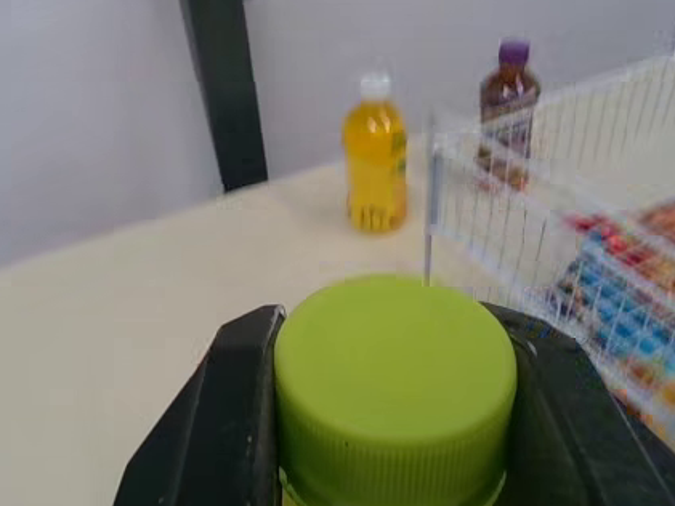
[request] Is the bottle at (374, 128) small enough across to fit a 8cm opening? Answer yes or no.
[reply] Yes.
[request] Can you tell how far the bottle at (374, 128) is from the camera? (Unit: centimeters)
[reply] 58.0cm.
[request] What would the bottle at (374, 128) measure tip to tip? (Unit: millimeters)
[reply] 158mm.
